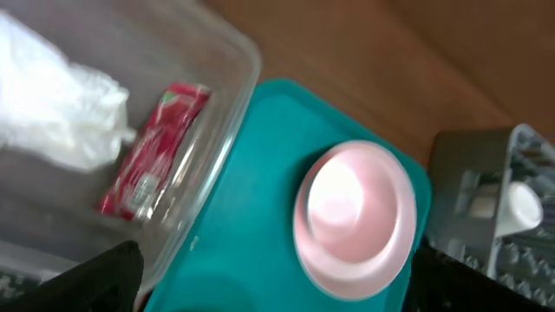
Input: If a hand at the photo's centre retreats from the white cup, does it go right or left?
Output: Left
Input: In a Ken Burns effect going from the red wrapper to the white cup, does the view drift left or right?
Output: Right
Input: Should a gripper that must stay clear of the white tissue avoid moving right from the red wrapper, as seen by the camera?
Output: No
Input: Leaving out the nearer of the white tissue and the white cup to the camera, is the white cup the one left?
Output: Yes
Input: Which has less clearance from the photo's bottom edge, the white cup or the white tissue?
Output: The white cup
